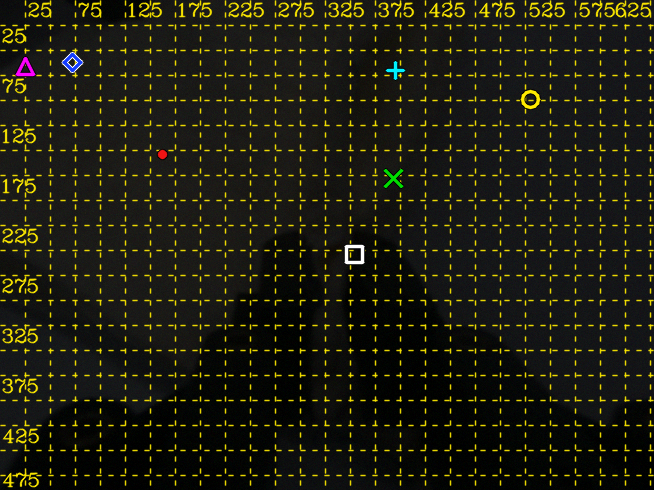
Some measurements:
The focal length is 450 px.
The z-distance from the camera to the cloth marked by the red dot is 137mm.
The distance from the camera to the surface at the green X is 112mm.
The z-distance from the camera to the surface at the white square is 94mm.
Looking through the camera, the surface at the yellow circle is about 145mm away.
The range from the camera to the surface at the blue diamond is 155mm.
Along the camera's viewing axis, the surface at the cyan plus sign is 132mm out.
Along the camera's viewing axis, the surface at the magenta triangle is 151mm out.
